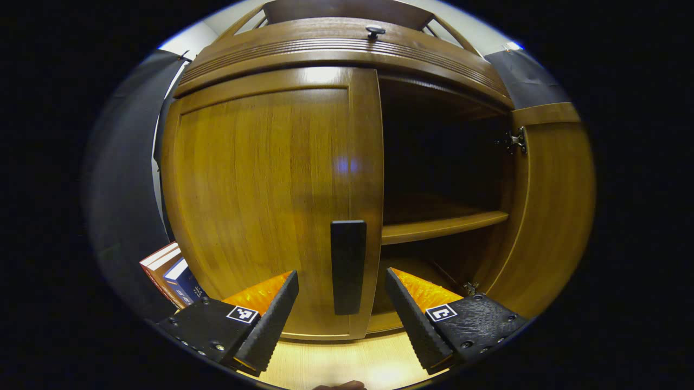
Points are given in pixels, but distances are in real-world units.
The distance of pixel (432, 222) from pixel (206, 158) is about 28 cm.
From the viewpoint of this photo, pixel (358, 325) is 23 cm away.
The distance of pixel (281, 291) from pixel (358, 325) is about 23 cm.
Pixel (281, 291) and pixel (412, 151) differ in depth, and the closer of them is pixel (281, 291).
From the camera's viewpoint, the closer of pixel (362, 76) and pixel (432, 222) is pixel (362, 76).
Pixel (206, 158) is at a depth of 13 cm.
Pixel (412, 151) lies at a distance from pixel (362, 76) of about 36 cm.
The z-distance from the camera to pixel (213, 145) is 13 cm.
